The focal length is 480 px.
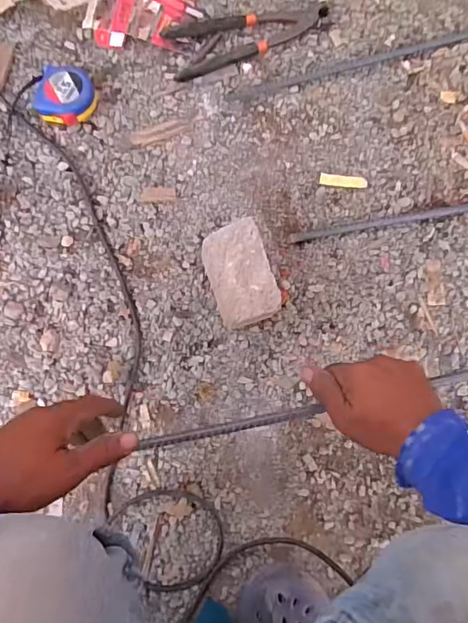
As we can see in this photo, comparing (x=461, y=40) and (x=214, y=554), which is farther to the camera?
(x=461, y=40)

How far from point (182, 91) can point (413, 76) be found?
1.001ft

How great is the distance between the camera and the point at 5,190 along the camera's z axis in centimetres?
59.7

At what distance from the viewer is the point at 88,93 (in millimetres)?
588

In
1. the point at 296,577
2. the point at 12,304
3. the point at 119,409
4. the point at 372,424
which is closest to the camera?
the point at 372,424

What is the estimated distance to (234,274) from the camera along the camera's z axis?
1.660 feet

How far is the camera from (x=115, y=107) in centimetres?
61.7

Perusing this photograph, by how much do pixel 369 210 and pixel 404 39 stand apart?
0.780ft

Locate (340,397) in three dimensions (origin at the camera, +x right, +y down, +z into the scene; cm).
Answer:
(9.3, 7.6, 41.8)

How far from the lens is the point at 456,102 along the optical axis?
622 millimetres

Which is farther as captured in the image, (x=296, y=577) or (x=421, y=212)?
(x=421, y=212)

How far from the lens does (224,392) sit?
1.898 feet

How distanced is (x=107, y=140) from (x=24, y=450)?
0.416m

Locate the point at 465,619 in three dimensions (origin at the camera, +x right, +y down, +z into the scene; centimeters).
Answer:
(10.9, 14.5, 22.5)

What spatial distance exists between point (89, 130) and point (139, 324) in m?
0.258

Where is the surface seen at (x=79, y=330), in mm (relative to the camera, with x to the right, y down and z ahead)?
(-190, 23, 584)

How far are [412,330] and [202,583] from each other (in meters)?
0.387

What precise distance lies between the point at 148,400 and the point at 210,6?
0.527 metres

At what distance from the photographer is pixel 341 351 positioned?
58.5 cm

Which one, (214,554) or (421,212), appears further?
(421,212)

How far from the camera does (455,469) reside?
0.355m

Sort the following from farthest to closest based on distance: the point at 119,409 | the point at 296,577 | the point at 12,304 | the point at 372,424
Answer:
the point at 12,304 → the point at 296,577 → the point at 119,409 → the point at 372,424

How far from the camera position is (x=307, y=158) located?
0.618 metres
